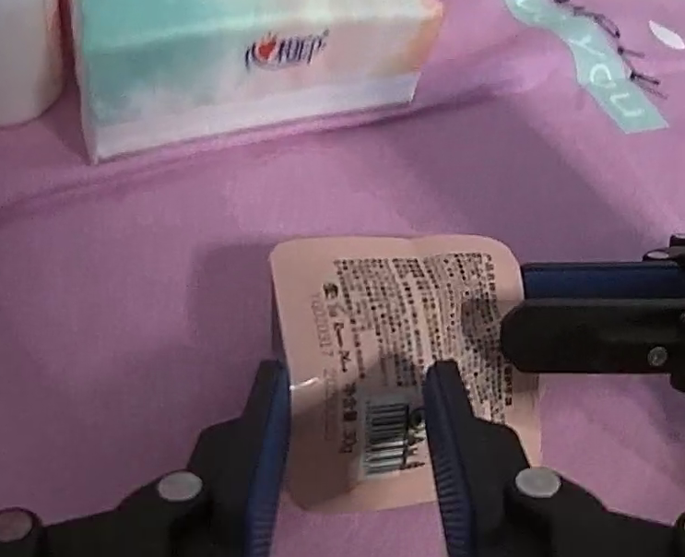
**Question:** Along the viewing direction, how far away is the surface at x=496, y=456? [centimeters] Leave out the unit.
**Answer:** 8.8

**Question:** What depth does the camera see the flat peach pouch near x=395, y=340 at? [centimeters] Leave out the unit. It may not be in the frame, in which case answer unknown.
**Answer:** 12.9

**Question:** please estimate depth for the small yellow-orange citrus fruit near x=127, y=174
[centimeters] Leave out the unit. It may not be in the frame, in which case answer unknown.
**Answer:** unknown

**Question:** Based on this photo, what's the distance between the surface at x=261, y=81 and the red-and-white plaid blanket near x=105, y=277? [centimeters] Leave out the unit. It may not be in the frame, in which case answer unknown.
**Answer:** unknown

**Question:** Locate the tissue pack and estimate the distance from the camera (centimeters). It may not be in the frame, in which case answer unknown.
**Answer:** x=243, y=27, 15.3 centimetres

